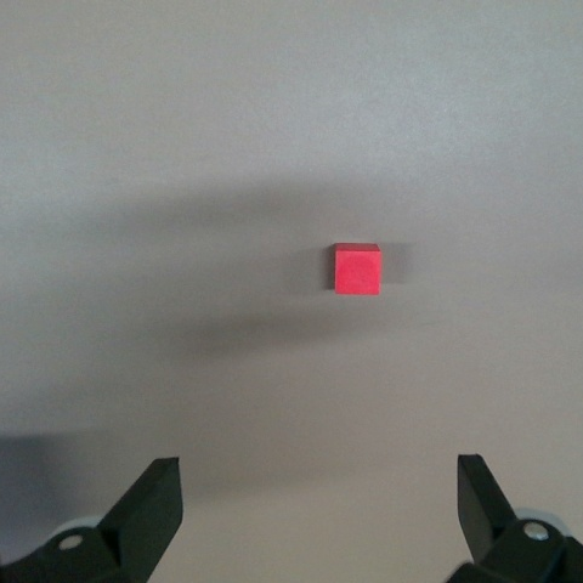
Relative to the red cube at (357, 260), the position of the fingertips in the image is lower.
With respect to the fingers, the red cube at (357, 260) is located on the right.
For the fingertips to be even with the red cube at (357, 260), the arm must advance 21 centimeters.
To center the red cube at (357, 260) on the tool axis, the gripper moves 2 centimeters right and 6 centimeters up.
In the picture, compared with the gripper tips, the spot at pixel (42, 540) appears lower.
